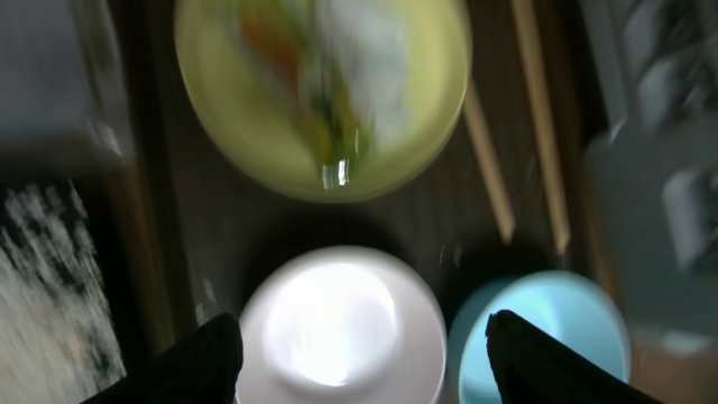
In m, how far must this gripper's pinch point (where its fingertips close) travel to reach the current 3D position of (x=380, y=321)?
0.160

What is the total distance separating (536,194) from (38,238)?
0.330 meters

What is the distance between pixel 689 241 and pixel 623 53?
13.2 centimetres

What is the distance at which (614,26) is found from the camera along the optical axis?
24.5 centimetres

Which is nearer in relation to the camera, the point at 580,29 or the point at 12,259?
the point at 12,259

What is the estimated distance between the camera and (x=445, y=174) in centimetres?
26.2

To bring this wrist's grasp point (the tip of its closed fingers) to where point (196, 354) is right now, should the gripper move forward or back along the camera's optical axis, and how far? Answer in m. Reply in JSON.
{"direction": "back", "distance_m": 0.020}

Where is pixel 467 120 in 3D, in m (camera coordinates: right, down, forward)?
(0.077, -0.060, 0.265)

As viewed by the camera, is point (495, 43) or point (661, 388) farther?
point (661, 388)

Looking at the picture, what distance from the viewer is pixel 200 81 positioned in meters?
0.230

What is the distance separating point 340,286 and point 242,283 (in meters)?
0.063

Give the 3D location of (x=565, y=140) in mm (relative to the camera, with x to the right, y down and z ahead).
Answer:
(158, -48, 280)

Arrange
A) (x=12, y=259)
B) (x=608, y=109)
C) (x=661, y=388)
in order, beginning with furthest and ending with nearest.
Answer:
(x=661, y=388), (x=608, y=109), (x=12, y=259)

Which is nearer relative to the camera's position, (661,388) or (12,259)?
(12,259)

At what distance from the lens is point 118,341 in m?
0.219

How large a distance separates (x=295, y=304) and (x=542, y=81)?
0.243 m

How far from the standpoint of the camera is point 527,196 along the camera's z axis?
27.4 centimetres

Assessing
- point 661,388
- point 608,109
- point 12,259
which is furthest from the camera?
point 661,388

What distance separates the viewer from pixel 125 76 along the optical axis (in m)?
0.218

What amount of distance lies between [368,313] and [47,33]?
0.257m

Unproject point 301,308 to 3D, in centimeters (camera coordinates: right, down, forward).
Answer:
(-3.9, 6.8, 23.7)

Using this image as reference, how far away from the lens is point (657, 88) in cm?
23.1

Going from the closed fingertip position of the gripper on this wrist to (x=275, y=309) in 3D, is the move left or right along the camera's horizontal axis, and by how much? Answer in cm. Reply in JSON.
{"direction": "left", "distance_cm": 5.4}

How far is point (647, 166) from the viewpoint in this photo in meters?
0.246

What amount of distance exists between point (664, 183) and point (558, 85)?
0.100m

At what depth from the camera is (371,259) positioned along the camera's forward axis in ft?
0.789

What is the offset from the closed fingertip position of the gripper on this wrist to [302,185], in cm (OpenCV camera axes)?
(-3.8, -4.5, 14.5)
